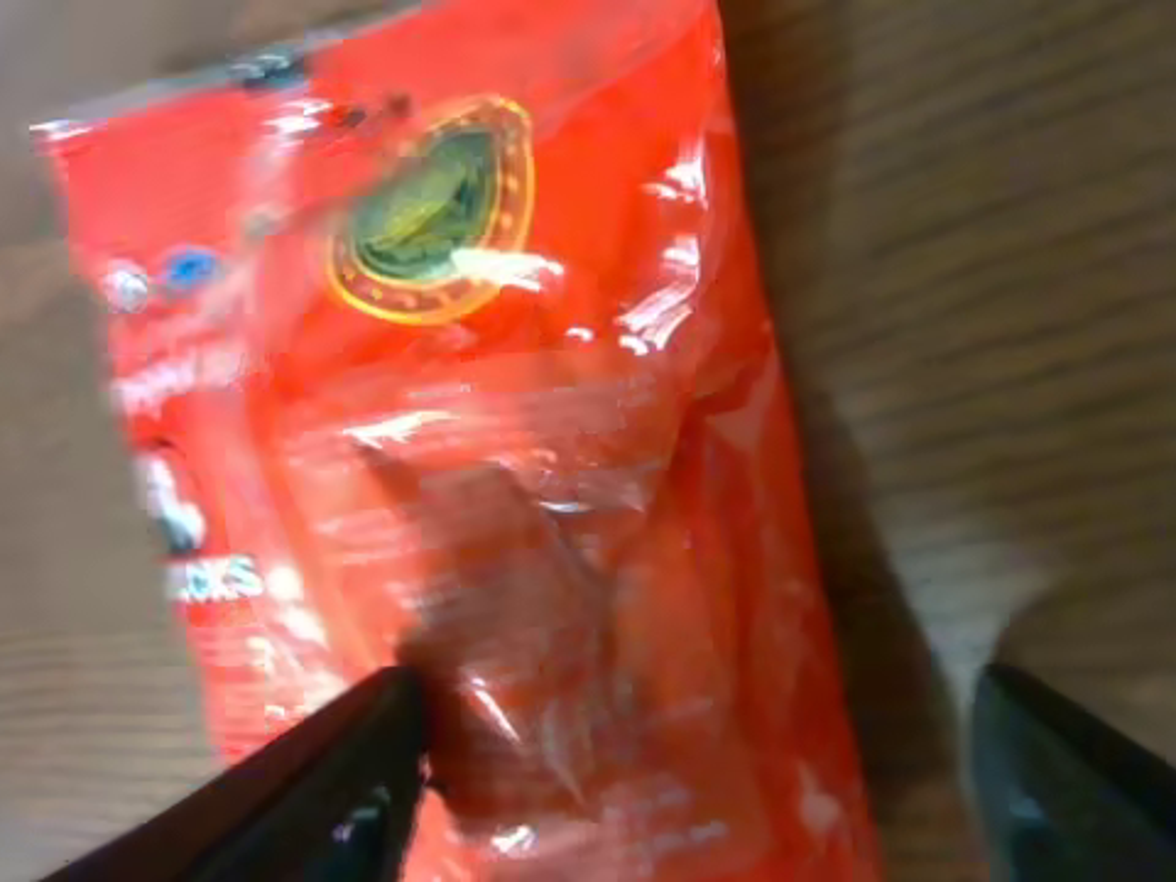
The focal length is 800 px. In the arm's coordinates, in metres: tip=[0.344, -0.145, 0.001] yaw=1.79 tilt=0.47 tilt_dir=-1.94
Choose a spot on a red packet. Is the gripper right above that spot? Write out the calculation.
Red packet: at (501, 420)
Spot straight below the gripper: (686, 729)
Offset right in the image ≈ -0.015 m
Offset up in the image ≈ 0.039 m
Image right, in the arm's axes = (cos(yaw), sin(yaw)) = (cos(1.79), sin(1.79)) = (-0.217, 0.976)
Image up, in the arm's axes = (-sin(yaw), cos(yaw)) = (-0.976, -0.217)
Move = offset right × image right + offset up × image up = -0.015 × (-0.217, 0.976) + 0.039 × (-0.976, -0.217) = (-0.035, -0.023) m
Goal = tip + move = (0.344, -0.145) + (-0.035, -0.023) = (0.309, -0.168) m
Length of the move = √((-0.035)² + (-0.023)²) = 0.042 m
Lined up (within 0.02 m)? 0.042 ≥ 0.02, so no
